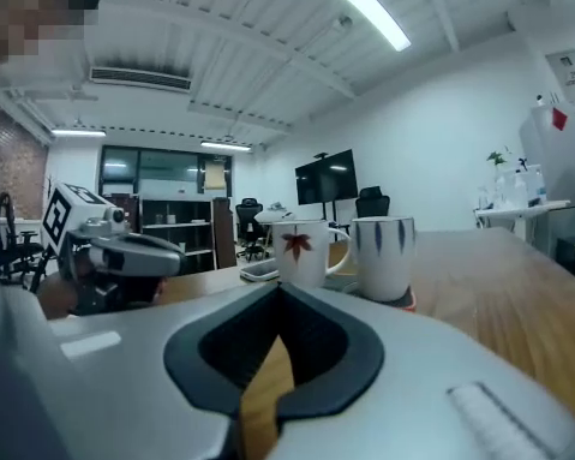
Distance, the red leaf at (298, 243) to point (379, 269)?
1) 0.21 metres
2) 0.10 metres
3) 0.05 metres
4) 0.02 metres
2
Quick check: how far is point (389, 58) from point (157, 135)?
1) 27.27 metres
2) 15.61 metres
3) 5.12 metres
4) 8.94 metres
3
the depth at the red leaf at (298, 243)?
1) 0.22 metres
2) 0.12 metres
1
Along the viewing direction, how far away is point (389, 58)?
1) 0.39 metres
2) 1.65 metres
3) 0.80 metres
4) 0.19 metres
2
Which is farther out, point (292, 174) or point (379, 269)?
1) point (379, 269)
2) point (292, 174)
2
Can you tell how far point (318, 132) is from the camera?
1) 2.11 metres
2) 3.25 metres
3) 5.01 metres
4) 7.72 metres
2
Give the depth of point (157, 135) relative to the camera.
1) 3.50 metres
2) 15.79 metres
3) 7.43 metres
1
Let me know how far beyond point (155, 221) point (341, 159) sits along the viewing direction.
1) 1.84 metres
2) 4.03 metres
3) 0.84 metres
3
